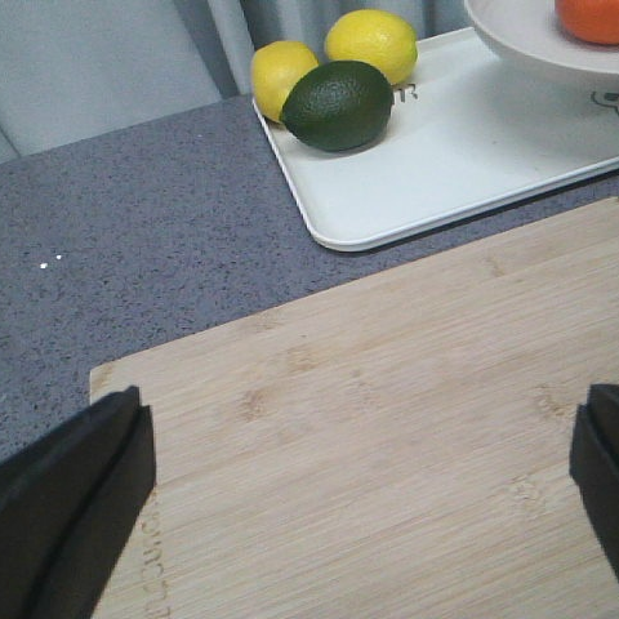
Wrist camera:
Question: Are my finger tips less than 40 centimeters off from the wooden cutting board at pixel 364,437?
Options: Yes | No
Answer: Yes

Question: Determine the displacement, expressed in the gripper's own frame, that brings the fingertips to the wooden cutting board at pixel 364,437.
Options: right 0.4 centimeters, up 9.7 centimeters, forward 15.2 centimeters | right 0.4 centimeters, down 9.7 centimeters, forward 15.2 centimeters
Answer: right 0.4 centimeters, down 9.7 centimeters, forward 15.2 centimeters

